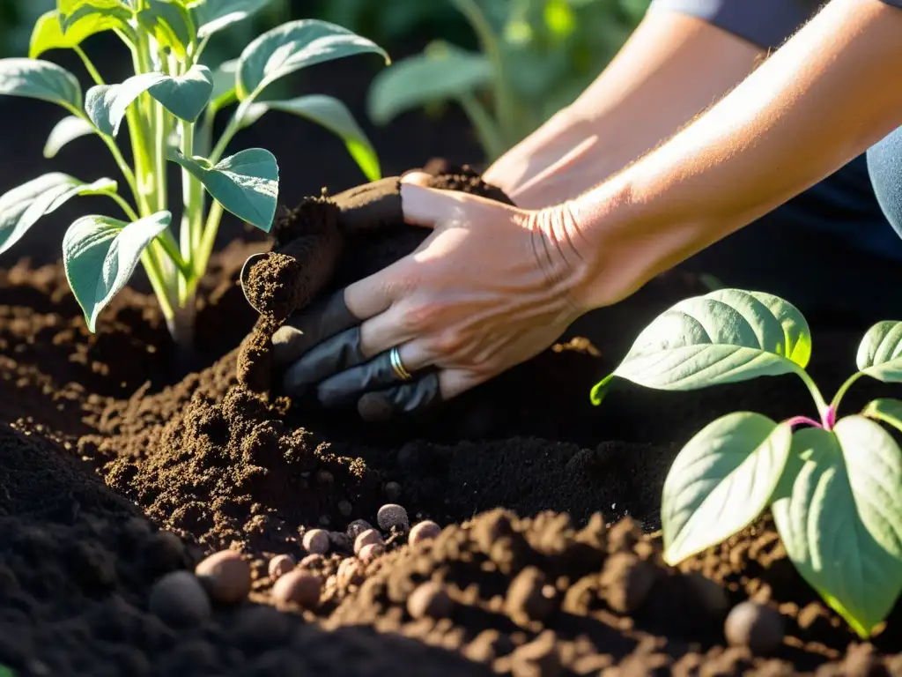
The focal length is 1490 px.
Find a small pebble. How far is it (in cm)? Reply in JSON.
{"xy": [754, 628], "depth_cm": 72.3}
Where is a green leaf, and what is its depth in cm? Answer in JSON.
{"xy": [716, 343], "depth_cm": 80.2}
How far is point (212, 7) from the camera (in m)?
1.00
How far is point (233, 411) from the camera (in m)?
0.93
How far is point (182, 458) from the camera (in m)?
0.92
